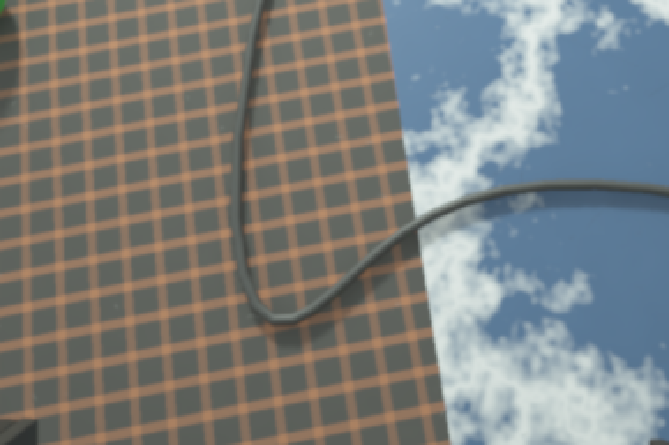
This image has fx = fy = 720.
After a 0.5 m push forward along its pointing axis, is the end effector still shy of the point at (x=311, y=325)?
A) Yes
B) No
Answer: B
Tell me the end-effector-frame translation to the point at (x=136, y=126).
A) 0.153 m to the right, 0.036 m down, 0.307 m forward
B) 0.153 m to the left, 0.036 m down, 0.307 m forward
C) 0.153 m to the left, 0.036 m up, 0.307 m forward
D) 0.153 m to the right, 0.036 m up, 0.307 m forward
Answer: C
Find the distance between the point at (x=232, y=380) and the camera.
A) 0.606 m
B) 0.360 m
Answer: B
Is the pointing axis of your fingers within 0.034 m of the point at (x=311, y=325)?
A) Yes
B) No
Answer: B
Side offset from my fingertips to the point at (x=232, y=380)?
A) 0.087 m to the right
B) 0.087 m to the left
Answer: B
